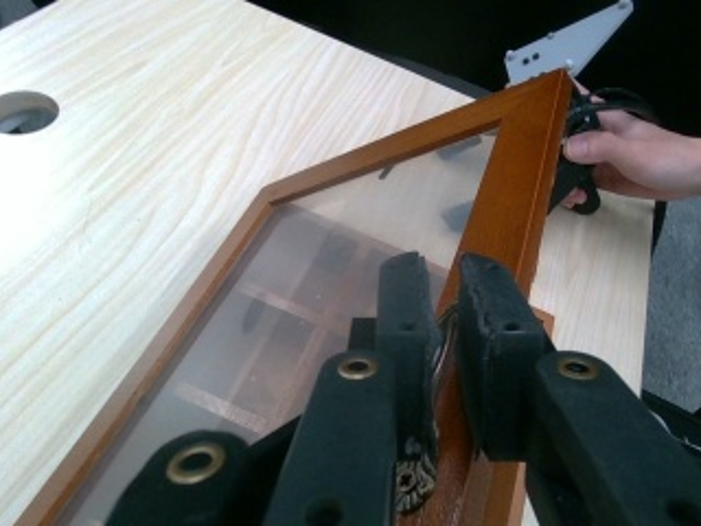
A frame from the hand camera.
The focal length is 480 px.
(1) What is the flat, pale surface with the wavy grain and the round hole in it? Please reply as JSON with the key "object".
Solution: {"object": "table"}
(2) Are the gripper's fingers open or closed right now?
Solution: The gripper's fingers are nearly closed, with only a narrow gap between them.
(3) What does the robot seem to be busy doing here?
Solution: It seems to be handling the lid of a wooden box, perhaps opening or closing it.
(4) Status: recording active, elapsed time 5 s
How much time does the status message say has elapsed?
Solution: The status message says 5 s have elapsed.
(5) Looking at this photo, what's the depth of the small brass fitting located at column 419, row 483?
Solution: The distance between the lens and the small brass fitting located at column 419, row 483 is 83 millimeters.
